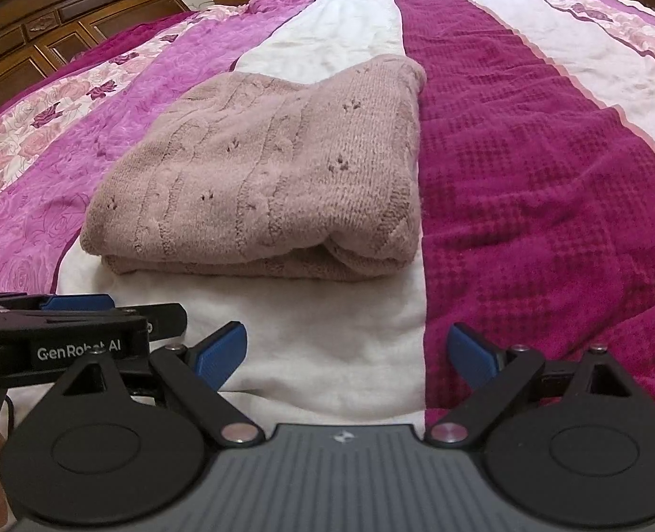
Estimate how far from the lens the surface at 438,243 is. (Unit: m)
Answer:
about 0.183 meters
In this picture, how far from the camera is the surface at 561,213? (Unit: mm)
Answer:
about 167 millimeters
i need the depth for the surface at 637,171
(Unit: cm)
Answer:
about 15.7 centimeters
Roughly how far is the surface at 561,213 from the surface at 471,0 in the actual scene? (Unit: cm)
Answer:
about 78.4 centimeters
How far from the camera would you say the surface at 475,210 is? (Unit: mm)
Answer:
about 189 millimeters
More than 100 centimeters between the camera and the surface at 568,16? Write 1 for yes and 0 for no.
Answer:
0
